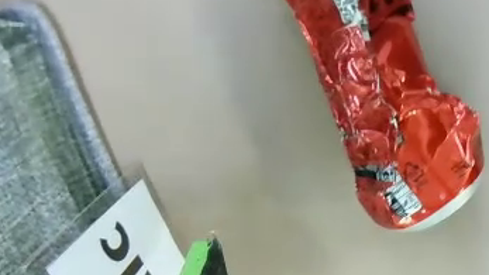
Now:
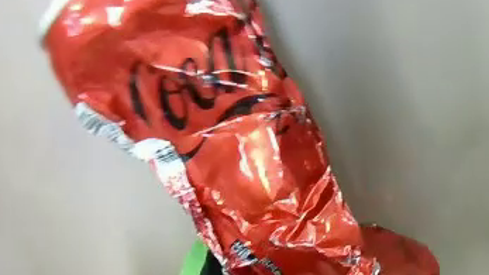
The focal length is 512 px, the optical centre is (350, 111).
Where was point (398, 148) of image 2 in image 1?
[477, 7]
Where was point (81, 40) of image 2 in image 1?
out of view
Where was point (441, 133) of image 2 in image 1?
out of view
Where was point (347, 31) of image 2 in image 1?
out of view
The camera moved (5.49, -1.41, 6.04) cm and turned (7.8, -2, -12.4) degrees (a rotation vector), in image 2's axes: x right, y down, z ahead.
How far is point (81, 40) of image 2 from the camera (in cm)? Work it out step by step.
In image 1: out of view, so can't triangulate
Estimated depth ≈ 9.8 cm
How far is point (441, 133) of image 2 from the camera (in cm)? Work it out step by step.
In image 1: out of view, so can't triangulate
Estimated depth ≈ 16.4 cm
